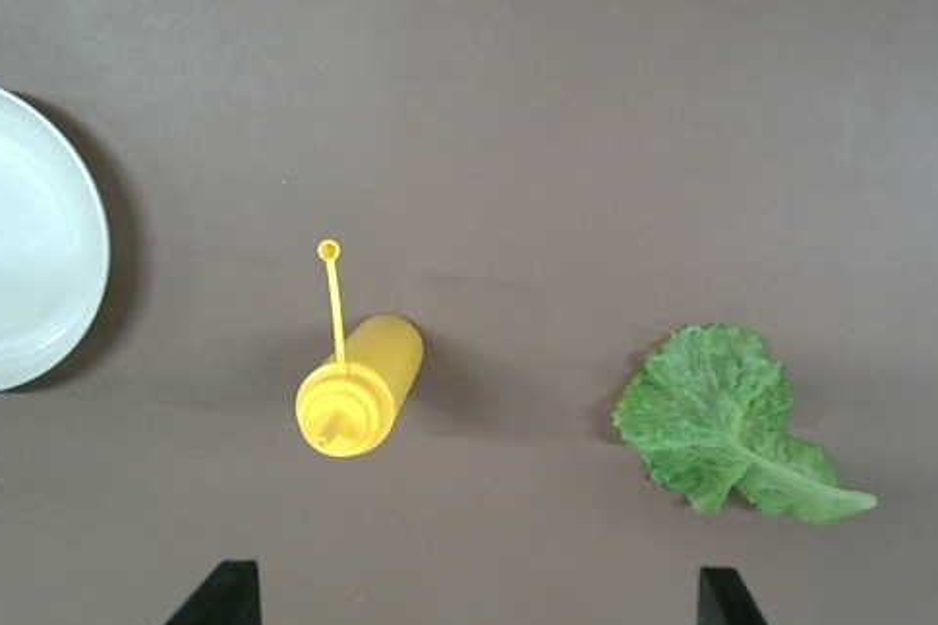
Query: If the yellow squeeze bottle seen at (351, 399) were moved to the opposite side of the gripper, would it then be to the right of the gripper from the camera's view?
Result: yes
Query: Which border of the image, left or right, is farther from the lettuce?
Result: left
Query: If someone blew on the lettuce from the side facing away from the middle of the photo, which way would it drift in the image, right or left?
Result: left
